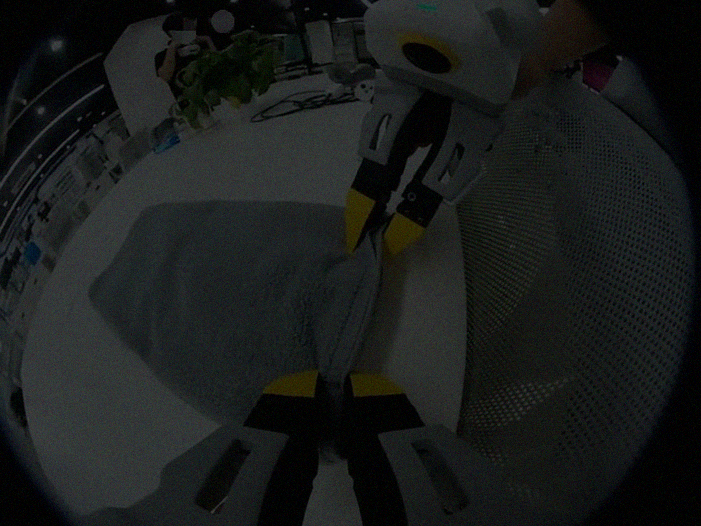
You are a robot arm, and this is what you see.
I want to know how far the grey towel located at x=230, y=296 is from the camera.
The camera is 149 mm from the grey towel located at x=230, y=296.

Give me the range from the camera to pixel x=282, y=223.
Roughly 190 mm from the viewpoint.

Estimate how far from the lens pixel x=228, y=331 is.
I'd estimate 132 mm.

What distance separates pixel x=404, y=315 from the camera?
The camera is 146 mm from pixel x=404, y=315.

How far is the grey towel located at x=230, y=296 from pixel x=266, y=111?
approx 668 mm

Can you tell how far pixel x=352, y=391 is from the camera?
Roughly 88 mm.

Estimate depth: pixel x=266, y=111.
About 567 mm.

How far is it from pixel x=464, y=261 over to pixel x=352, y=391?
roughly 136 mm

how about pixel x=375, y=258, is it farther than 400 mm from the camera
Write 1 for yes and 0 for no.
0

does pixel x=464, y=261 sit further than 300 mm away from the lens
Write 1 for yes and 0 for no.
0

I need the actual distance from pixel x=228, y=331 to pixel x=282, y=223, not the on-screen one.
I'd say 100 mm.

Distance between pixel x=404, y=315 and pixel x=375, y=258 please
I get 43 mm.

